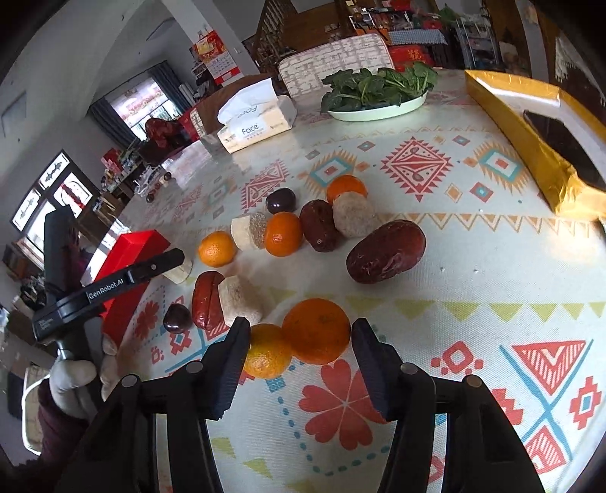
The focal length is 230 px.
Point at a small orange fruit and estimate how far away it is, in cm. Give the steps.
Pixel: (283, 231)
Endpoints: (281, 256), (286, 212)
Size in the image = sqrt((286 - 281)^2 + (256 - 212)^2) = 44 px
True size ≈ 3.4 cm
Distance from the camera = focal length * true size / size in the image = 230 * 3.4 / 44 = 17.8 cm
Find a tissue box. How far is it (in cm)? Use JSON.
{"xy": [266, 120], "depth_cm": 35.2}
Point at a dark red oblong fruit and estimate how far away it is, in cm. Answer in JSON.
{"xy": [394, 247], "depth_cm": 12.2}
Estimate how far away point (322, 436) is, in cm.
10.2
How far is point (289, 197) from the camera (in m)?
0.210
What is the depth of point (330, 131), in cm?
30.2
